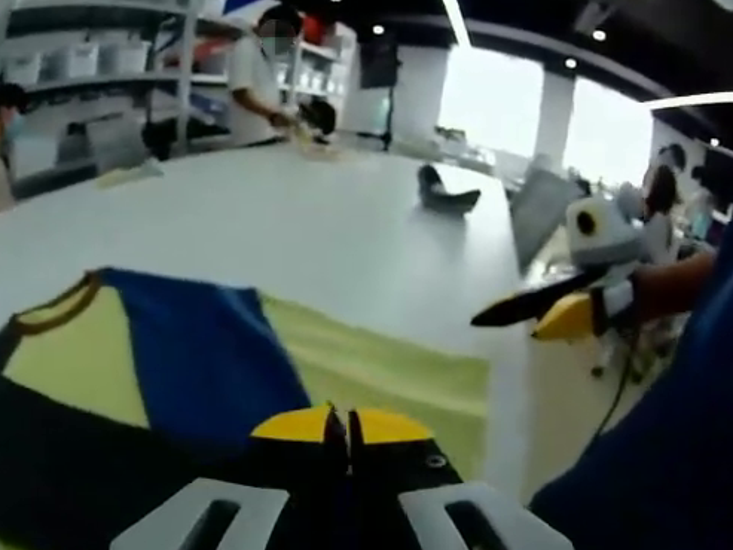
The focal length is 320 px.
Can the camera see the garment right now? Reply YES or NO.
YES.
